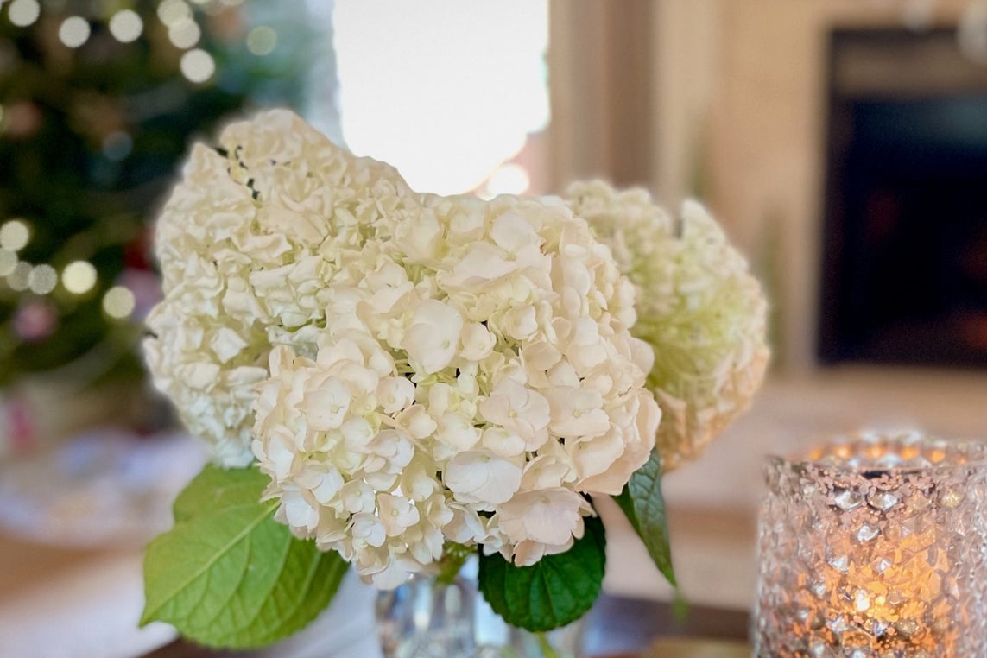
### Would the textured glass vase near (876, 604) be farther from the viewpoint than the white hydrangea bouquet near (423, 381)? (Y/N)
Y

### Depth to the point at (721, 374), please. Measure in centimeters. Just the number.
86.2

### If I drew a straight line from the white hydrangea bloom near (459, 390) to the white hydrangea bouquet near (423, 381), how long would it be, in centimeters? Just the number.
1.5

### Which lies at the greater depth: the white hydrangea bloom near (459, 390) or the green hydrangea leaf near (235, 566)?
green hydrangea leaf

